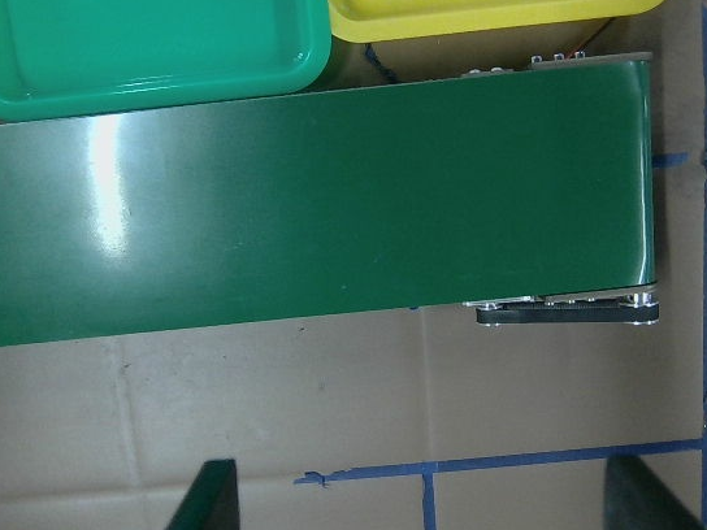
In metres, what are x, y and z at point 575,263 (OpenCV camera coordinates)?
(0.149, -0.001, 0.399)

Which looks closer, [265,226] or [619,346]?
[265,226]

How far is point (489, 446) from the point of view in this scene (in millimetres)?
506

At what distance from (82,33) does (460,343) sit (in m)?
0.378

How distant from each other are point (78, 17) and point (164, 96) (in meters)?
0.095

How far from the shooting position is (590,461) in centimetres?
50.6

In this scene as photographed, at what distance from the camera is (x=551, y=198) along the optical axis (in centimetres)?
39.1

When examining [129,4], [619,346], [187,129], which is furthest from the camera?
[619,346]

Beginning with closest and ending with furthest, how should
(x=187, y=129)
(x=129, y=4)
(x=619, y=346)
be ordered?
(x=187, y=129) < (x=129, y=4) < (x=619, y=346)

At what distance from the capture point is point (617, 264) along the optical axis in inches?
15.70

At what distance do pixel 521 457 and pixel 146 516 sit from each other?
325mm

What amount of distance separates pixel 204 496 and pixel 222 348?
379 millimetres

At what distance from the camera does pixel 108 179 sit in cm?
39.9

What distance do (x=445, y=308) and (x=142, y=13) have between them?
1.062 feet

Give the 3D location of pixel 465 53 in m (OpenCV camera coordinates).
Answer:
(0.085, -0.160, 0.448)

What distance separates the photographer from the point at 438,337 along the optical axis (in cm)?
49.0

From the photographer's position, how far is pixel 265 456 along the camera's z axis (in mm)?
514

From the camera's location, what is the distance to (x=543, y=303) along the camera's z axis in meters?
0.423

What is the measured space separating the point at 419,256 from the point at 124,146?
20.6 centimetres

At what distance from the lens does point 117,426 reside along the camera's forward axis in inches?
20.21

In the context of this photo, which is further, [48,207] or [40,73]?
[40,73]

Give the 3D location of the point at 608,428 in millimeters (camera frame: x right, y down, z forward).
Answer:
(215, 137, 500)
